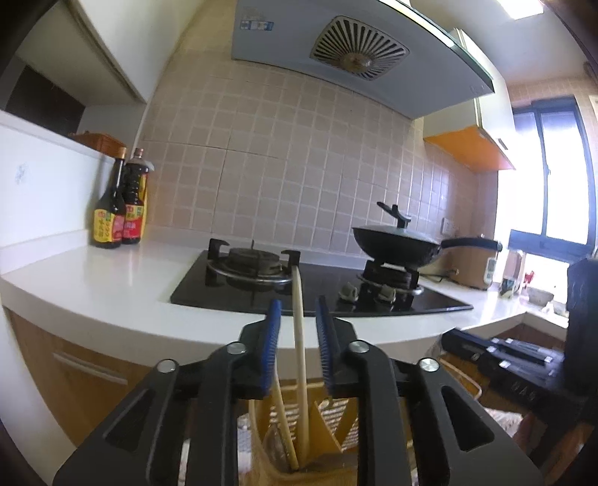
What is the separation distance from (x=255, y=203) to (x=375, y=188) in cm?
50.5

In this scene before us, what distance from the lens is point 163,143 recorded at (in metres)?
0.660

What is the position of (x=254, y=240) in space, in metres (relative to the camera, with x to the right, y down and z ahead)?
(-0.158, -0.029, 0.812)

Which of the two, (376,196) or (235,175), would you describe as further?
(376,196)

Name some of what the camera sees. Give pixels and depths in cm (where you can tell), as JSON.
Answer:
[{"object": "yellow slotted utensil holder", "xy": [329, 434], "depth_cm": 12.0}, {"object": "pale chopstick", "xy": [300, 337]}]

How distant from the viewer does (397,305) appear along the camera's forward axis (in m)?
0.443

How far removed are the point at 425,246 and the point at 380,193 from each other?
45.9 centimetres

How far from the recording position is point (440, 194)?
1035 millimetres

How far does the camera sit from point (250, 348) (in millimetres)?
82

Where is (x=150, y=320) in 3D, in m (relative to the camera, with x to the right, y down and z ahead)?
(-0.177, 0.085, 0.222)

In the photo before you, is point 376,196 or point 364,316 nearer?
point 364,316

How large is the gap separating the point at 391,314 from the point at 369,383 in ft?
1.230

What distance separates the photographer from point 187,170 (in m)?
0.704

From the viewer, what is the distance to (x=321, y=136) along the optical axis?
2.686ft

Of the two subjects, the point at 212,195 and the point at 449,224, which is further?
the point at 449,224

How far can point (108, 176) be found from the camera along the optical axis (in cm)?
44.4

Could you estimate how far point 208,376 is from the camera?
6.3 cm

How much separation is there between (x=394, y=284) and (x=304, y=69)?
0.869 m
